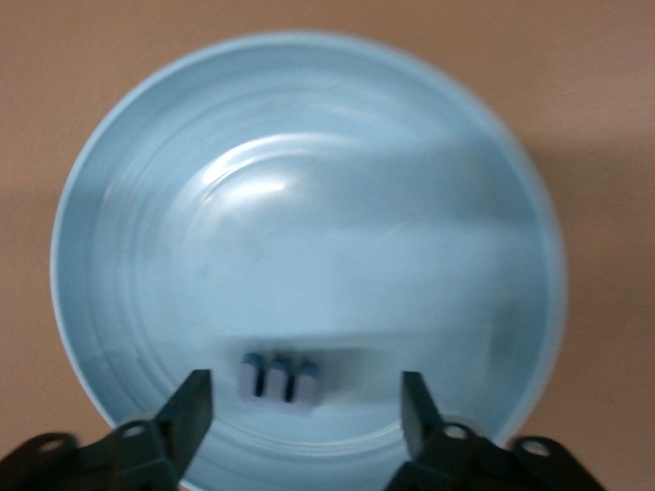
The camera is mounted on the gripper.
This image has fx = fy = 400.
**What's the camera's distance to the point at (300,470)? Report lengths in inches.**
7

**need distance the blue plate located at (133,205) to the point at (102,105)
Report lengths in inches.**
2

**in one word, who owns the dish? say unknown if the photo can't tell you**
unknown

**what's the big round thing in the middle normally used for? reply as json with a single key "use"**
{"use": "holding or serving food"}

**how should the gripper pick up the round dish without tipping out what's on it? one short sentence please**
grip it gently by the rim and keep it level as you lift.

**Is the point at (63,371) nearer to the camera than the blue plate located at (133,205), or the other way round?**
blue plate located at (133,205)

